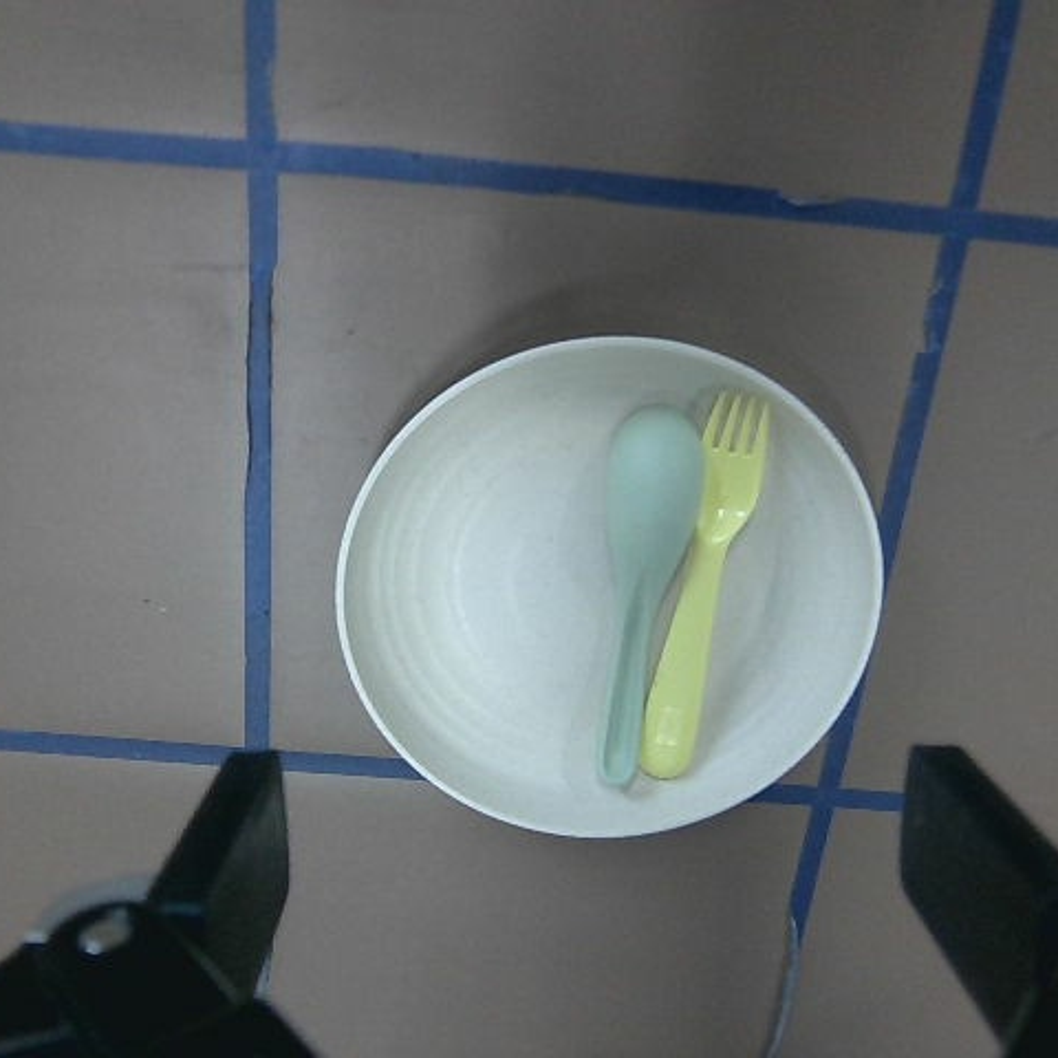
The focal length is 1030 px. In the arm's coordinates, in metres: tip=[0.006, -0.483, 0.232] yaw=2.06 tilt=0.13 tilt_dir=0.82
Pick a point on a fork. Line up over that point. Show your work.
Fork: pixel (737, 428)
Where the gripper would land: (534, 424)
Offset right in the picture ≈ 0.072 m
Offset up in the picture ≈ 0.000 m
Picture right, in the arm's axes = (cos(yaw), sin(yaw)) = (cos(2.06), sin(2.06)) = (-0.470, 0.883)
Picture up, in the arm's axes = (-sin(yaw), cos(yaw)) = (-0.883, -0.470)
Move = offset right × picture right + offset up × picture up = 0.072 × (-0.470, 0.883) + 0.000 × (-0.883, -0.470) = (-0.034, 0.064) m
Goal = tip + move = (0.006, -0.483) + (-0.034, 0.064) = (-0.028, -0.419) m
Length of the move = √((-0.034)² + 0.064²) = 0.072 m
Lined up to begin with (within 0.02 m)? 0.072 ≥ 0.02, so no
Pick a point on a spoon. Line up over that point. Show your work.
Spoon: pixel (655, 457)
Where the gripper would land: (534, 424)
Offset right in the picture ≈ 0.044 m
Offset up in the picture ≈ -0.012 m
Picture right, in the arm's axes = (cos(yaw), sin(yaw)) = (cos(2.06), sin(2.06)) = (-0.470, 0.883)
Picture up, in the arm's axes = (-sin(yaw), cos(yaw)) = (-0.883, -0.470)
Move = offset right × picture right + offset up × picture up = 0.044 × (-0.470, 0.883) + (-0.012) × (-0.883, -0.470) = (-0.010, 0.044) m
Goal = tip + move = (0.006, -0.483) + (-0.010, 0.044) = (-0.004, -0.439) m
Length of the move = √((-0.010)² + 0.044²) = 0.045 m
Lined up to begin with (within 0.02 m)? 0.045 ≥ 0.02, so no
